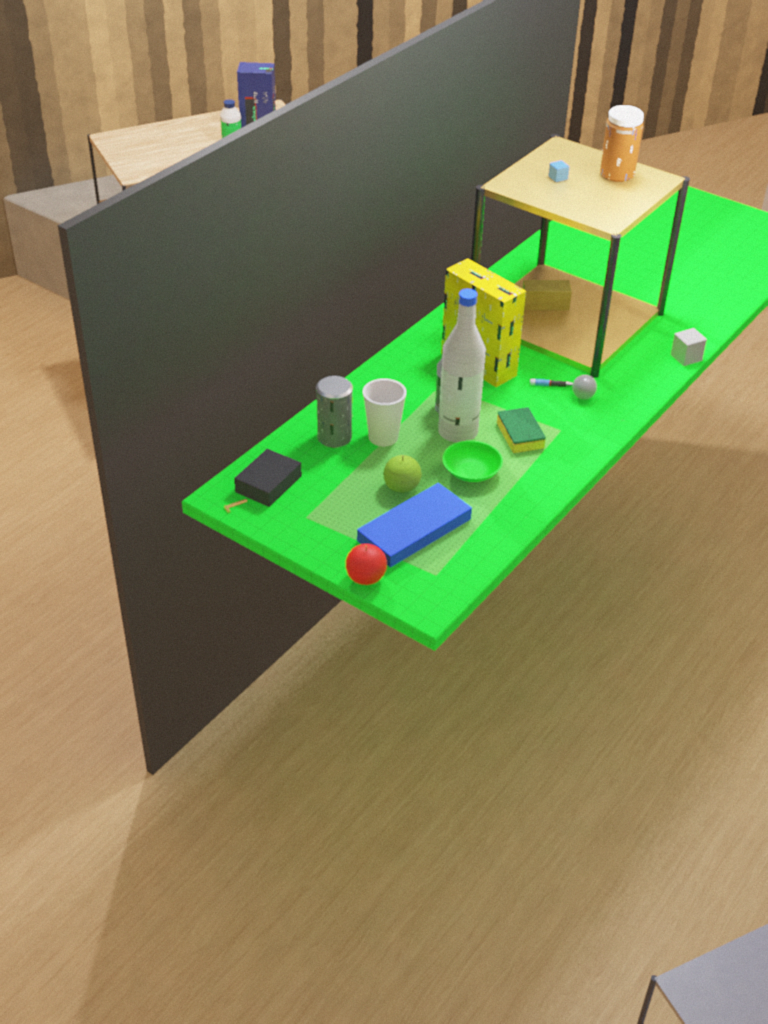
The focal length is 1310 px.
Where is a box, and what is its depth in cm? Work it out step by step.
Pixel: (547, 294)
Edges: (547, 280), (547, 309)
Apparent size = 309 − 280 = 29 px
Physical size ≈ 6.0 cm
Depth = focal length × physical size ÷ apparent size = 1310 × 6.0 ÷ 29 = 271.0 cm
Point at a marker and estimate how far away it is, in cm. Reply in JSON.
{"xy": [550, 383], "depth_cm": 258.4}
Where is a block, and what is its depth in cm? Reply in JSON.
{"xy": [558, 171], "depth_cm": 254.7}
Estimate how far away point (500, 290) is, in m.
2.484
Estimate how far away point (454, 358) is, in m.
2.333
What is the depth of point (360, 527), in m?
2.231
